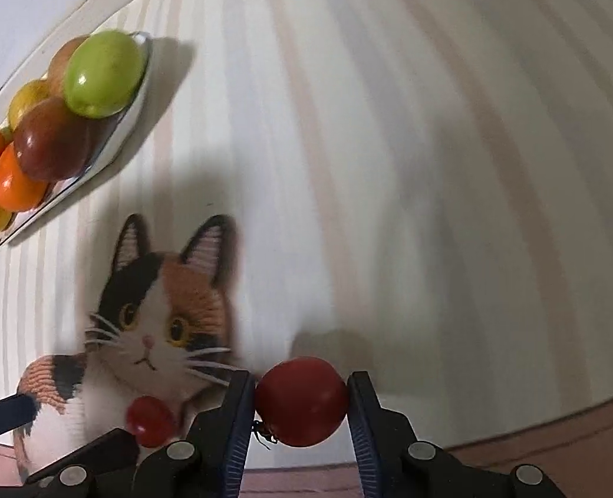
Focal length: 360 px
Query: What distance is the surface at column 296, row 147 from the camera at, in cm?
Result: around 18.2 centimeters
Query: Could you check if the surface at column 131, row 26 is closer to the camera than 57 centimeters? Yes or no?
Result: yes
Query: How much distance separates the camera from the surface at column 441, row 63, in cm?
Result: around 16.8 centimeters
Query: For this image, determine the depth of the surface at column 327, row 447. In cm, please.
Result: around 13.6 centimeters
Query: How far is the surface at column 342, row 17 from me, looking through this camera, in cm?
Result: around 20.1 centimeters
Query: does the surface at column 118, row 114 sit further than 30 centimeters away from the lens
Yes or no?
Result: no
